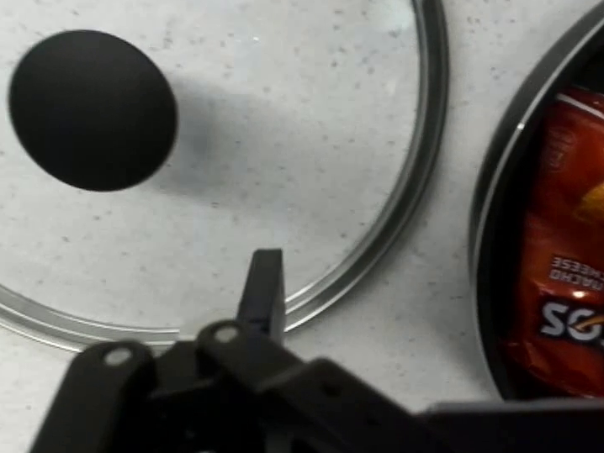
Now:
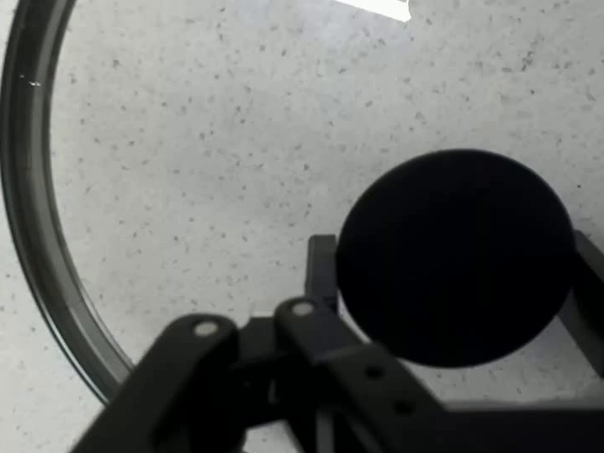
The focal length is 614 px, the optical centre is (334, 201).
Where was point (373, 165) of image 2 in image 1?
hidden
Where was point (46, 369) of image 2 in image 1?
out of view
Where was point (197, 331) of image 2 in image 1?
on the gripper
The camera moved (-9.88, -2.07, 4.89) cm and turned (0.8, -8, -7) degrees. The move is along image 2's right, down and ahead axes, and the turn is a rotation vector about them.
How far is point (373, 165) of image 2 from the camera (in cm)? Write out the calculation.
In image 1: hidden, so can't triangulate
Depth by eye: about 25.4 cm
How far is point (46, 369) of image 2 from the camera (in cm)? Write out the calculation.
In image 1: out of view, so can't triangulate
Depth by eye: about 31.2 cm
